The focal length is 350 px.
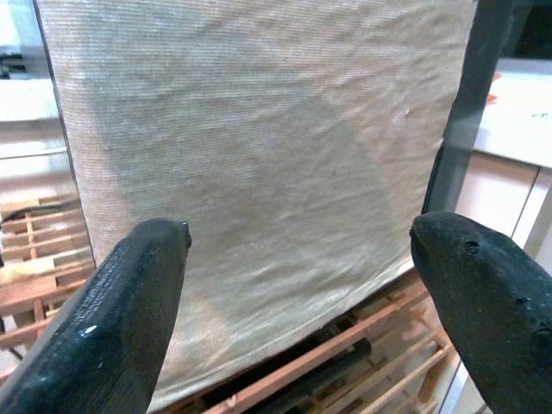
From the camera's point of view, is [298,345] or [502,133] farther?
[502,133]

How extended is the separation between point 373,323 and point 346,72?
0.251m

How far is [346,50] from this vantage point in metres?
0.226

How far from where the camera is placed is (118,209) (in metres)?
0.180

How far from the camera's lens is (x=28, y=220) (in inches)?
20.50

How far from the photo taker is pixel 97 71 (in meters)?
0.154

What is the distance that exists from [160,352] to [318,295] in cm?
24.0

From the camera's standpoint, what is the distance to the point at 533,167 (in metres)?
0.469

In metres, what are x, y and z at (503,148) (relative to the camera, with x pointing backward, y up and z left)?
(-0.480, 0.076, -0.322)

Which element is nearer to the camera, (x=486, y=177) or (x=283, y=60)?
(x=283, y=60)

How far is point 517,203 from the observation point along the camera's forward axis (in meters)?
0.490

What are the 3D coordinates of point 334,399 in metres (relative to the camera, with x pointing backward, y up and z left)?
(-0.485, -0.279, -0.085)

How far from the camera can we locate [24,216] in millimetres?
544

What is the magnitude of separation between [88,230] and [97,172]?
43 mm

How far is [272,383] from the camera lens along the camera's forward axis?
0.936ft

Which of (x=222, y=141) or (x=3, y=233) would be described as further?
(x=3, y=233)

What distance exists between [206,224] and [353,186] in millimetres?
128

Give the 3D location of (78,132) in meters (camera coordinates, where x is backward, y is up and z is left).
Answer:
(-0.165, 0.034, 0.094)

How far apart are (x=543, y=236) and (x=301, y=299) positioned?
482mm

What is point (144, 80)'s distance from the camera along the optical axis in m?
0.163

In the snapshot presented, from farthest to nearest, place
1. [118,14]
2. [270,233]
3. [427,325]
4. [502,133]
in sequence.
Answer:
[427,325] > [502,133] > [270,233] > [118,14]

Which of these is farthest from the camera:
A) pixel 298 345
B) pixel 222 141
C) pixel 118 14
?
pixel 298 345

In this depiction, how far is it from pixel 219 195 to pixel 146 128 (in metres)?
0.058
